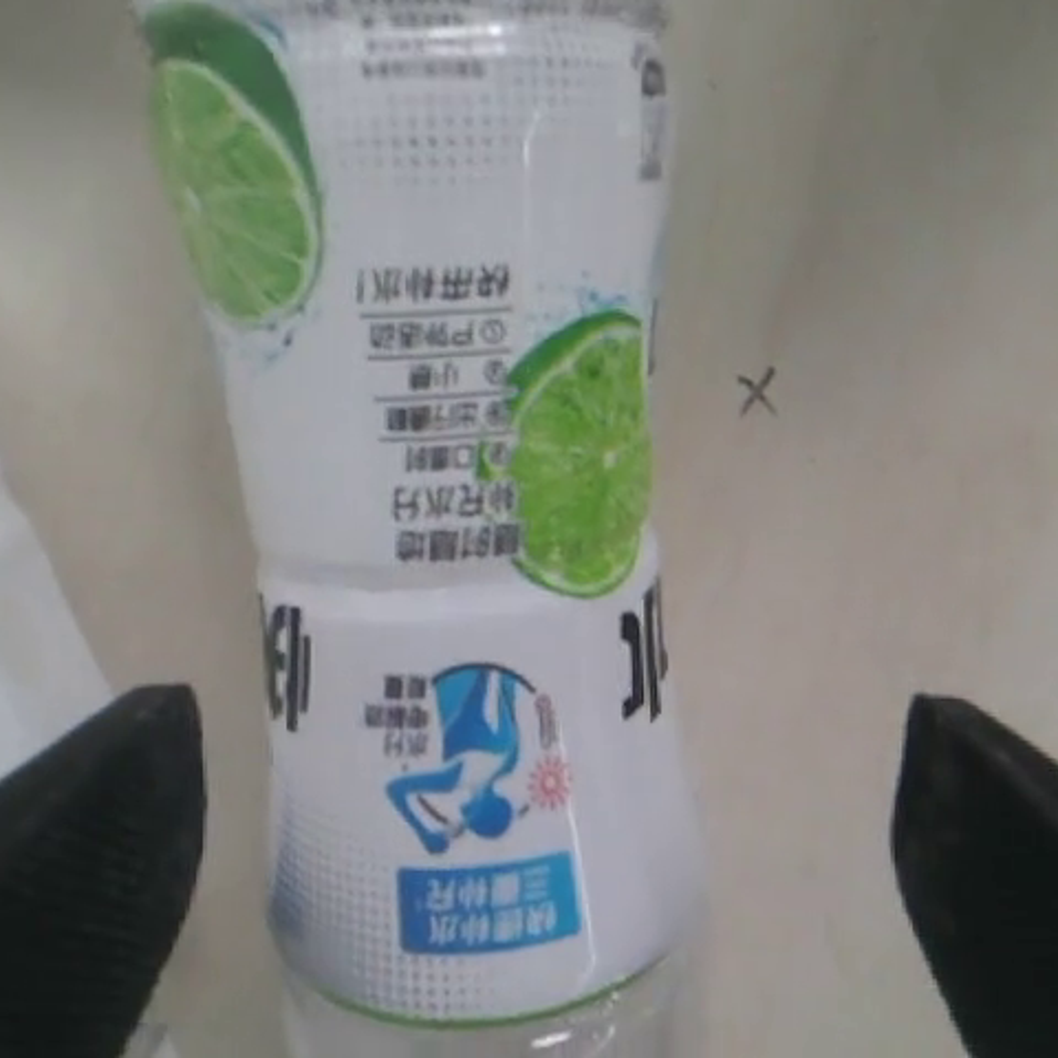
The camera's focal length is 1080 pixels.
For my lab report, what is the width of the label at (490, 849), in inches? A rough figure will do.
2
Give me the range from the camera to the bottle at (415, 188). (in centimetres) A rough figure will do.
12
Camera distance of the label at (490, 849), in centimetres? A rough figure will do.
14
